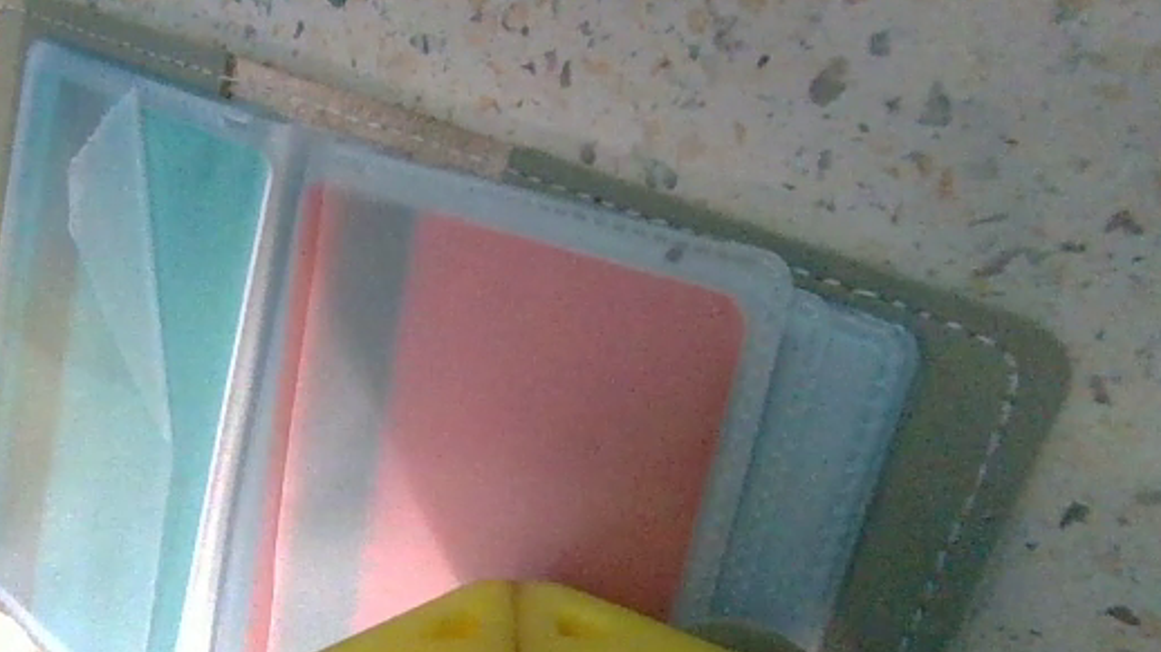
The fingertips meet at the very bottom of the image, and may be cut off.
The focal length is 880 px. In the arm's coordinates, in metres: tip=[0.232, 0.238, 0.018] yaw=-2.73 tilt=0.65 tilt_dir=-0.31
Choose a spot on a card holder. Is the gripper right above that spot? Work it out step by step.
Card holder: at (953, 429)
Where the gripper would land: (565, 594)
Gap right in the image ~ 0.040 m
Gap up in the image ~ 0.023 m
Image right, in the arm's axes = (cos(yaw), sin(yaw)) = (cos(-2.73), sin(-2.73)) = (-0.916, -0.400)
Image up, in the arm's axes = (-sin(yaw), cos(yaw)) = (0.400, -0.916)
Move = gap right * image right + gap up * image up = 0.040 * (-0.916, -0.400) + 0.023 * (0.400, -0.916) = (-0.027, -0.037) m
Goal = tip + move = (0.232, 0.238) + (-0.027, -0.037) = (0.205, 0.201) m
Length of the move = sqrt((-0.027)**2 + (-0.037)**2) = 0.046 m
Lined up (within 0.02 m)? 0.046 >= 0.02, so no
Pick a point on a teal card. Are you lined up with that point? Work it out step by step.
Teal card: at (124, 361)
Where the gripper would land: (565, 594)
Gap right in the image ~ -0.068 m
Gap up in the image ~ 0.024 m
Image right, in the arm's axes = (cos(yaw), sin(yaw)) = (cos(-2.73), sin(-2.73)) = (-0.916, -0.400)
Image up, in the arm's axes = (-sin(yaw), cos(yaw)) = (0.400, -0.916)
Move = gap right * image right + gap up * image up = -0.068 * (-0.916, -0.400) + 0.024 * (0.400, -0.916) = (0.072, 0.005) m
Goal = tip + move = (0.232, 0.238) + (0.072, 0.005) = (0.304, 0.243) m
Length of the move = sqrt(0.072**2 + 0.005**2) = 0.072 m
Lined up (within 0.02 m)? 0.072 >= 0.02, so no
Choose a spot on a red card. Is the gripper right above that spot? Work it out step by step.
Red card: at (527, 406)
Where the gripper would land: (565, 594)
Gap right in the image ~ -0.001 m
Gap up in the image ~ 0.022 m
Image right, in the arm's axes = (cos(yaw), sin(yaw)) = (cos(-2.73), sin(-2.73)) = (-0.916, -0.400)
Image up, in the arm's axes = (-sin(yaw), cos(yaw)) = (0.400, -0.916)
Move = gap right * image right + gap up * image up = -0.001 * (-0.916, -0.400) + 0.022 * (0.400, -0.916) = (0.010, -0.020) m
Goal = tip + move = (0.232, 0.238) + (0.010, -0.020) = (0.242, 0.218) m
Length of the move = sqrt(0.010**2 + (-0.020)**2) = 0.022 m
Lined up (within 0.02 m)? 0.022 >= 0.02, so no
